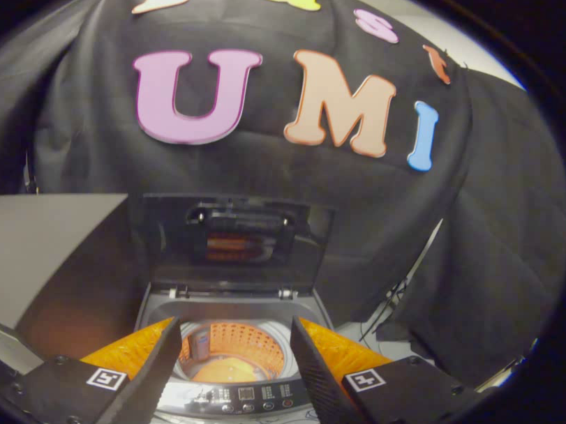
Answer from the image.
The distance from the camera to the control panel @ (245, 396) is 8.7 inches.
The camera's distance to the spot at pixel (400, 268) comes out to 35.6 inches.
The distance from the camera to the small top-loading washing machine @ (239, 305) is 16.0 inches.
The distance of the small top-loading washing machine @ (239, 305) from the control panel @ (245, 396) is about 8.3 inches.
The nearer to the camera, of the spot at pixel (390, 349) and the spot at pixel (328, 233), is the spot at pixel (328, 233).
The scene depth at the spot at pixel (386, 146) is 23.9 inches.
